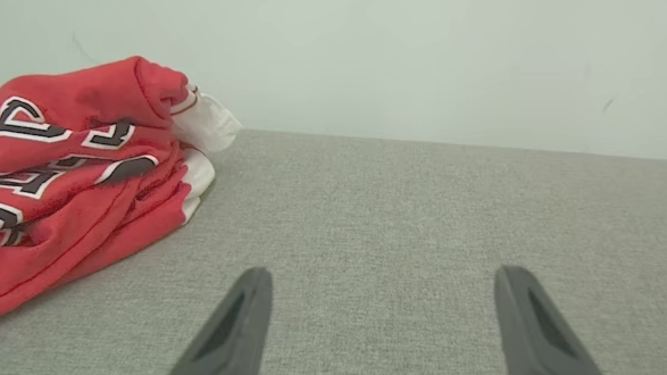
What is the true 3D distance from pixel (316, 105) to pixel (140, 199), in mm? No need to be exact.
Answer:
I get 381 mm.
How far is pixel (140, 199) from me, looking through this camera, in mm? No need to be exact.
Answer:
I'd estimate 324 mm.
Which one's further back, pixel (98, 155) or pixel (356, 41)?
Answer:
Pixel (356, 41) is more distant.
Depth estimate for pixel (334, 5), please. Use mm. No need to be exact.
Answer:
Pixel (334, 5) sits about 633 mm away.
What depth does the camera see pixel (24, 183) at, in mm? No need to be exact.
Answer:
Pixel (24, 183) sits about 281 mm away.
